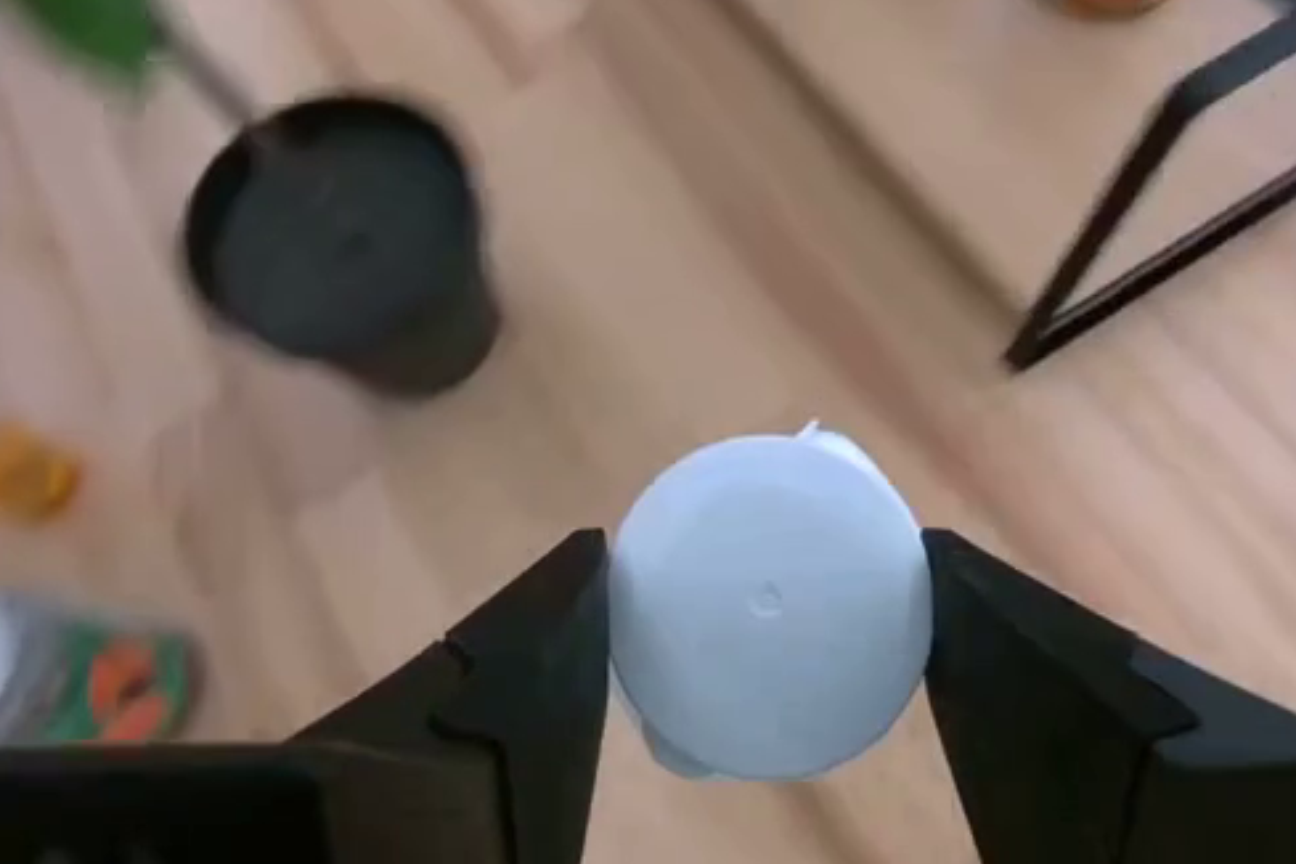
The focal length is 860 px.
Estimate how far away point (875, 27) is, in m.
0.419
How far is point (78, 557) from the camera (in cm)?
40.2
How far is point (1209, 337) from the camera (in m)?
0.396
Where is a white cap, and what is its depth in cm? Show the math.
Pixel: (769, 584)
Edge pixels: (746, 439), (793, 778)
Apparent span = sqrt((793 - 746)^2 + (778 - 439)^2) = 342 px
Actual span: about 4.0 cm
Distance = focal length * actual span / apparent span = 860 * 4.0 / 342 = 10.1 cm
